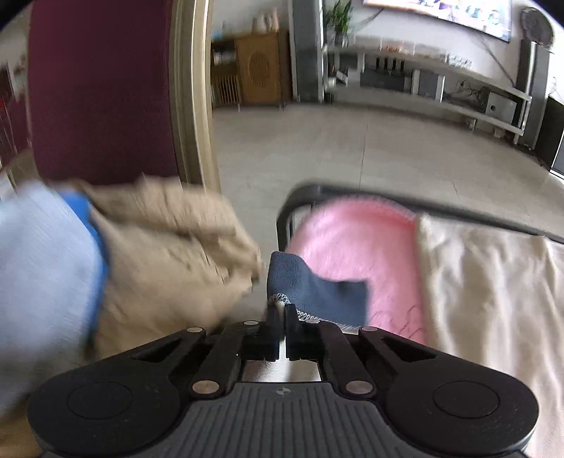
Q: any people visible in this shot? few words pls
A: No, nobody visible.
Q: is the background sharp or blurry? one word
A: Blurry
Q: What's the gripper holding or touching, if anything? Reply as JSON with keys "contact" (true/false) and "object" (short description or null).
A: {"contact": true, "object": "dark navy and white fabric"}
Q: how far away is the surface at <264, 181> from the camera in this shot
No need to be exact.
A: approx. 1041 mm
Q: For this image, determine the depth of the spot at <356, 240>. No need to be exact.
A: approx. 217 mm
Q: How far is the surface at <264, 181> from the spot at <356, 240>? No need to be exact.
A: approx. 877 mm
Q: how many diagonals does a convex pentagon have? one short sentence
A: A convex pentagon has five diagonals.
